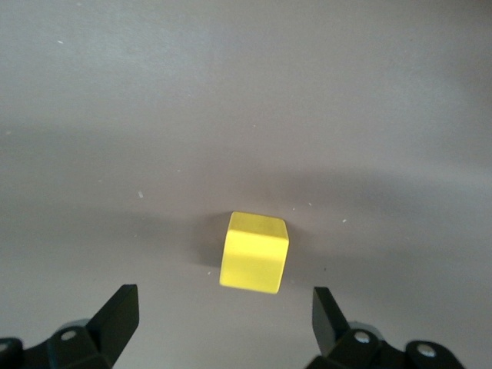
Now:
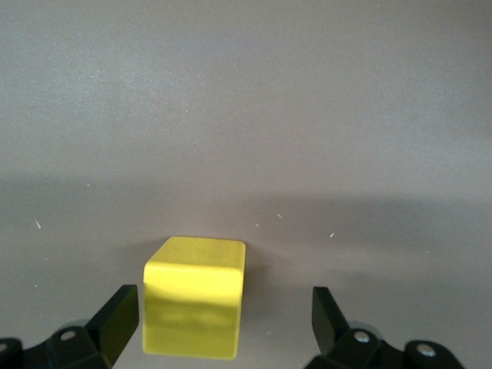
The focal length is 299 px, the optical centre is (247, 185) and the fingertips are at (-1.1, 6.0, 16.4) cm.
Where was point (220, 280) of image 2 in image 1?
[275, 245]
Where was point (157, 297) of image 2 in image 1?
[233, 252]
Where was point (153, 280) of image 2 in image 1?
[231, 241]
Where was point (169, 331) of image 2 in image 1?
[237, 274]
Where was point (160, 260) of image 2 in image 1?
[235, 228]
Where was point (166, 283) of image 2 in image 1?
[240, 244]
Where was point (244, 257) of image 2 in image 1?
[286, 230]
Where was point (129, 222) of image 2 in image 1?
[205, 199]
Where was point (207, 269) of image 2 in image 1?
[266, 237]
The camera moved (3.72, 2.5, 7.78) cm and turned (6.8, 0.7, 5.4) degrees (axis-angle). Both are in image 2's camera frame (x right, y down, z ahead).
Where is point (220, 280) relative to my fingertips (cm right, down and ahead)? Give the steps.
Match in image 1: (275, 245)
Lens distortion: small
Without the rotation = (275, 245) rotated by (-6.8, -0.7, -5.4) degrees = (280, 280)
Shift in x = 280 - 220 = 60 px
Pixels from centre = 280 - 247 = 33 px
Depth = (focal length × move right - pixels from centre × move ahead) / shift = (299 × 3.72 - 33 × 7.78) / 60 = (1112.28 - 256.74) / 60 = 855.54 / 60 = 14.3 cm
Right of the camera = (x - centre x) × depth / focal length = (220 - 247) × 14.3 / 299 = -1.3 cm
Down from the camera = (y - centre y) × depth / focal length = (280 - 185) × 14.3 / 299 = 4.5 cm
From the fingertips = (right, down, depth) - fingertips = (-1.3, 4.5, 14.3) - (-1.1, 6.0, 16.4) = (-0.2, -1.5, -2.1) cm
Between the fingers? maybe
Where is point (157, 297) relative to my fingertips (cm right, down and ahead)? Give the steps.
Match in image 1: (233, 252)
Lens distortion: small
Without the rotation = (233, 252) rotated by (-6.8, -0.7, -5.4) degrees = (237, 292)
Shift in x = 237 - 157 = 80 px
Pixels from centre = 237 - 247 = -10 px
Depth = (focal length × move right - pixels from centre × move ahead) / shift = (299 × 3.72 - (-10) × 7.78) / 80 = (1112.28 - (-77.8)) / 80 = 1190.08 / 80 = 14.9 cm
Right of the camera = (x - centre x) × depth / focal length = (157 - 247) × 14.9 / 299 = -4.5 cm
Down from the camera = (y - centre y) × depth / focal length = (297 - 185) × 14.9 / 299 = 5.6 cm
From the fingertips = (right, down, depth) - fingertips = (-4.5, 5.6, 14.9) - (-1.1, 6.0, 16.4) = (-3.4, -0.4, -1.5) cm
Between the fingers? maybe
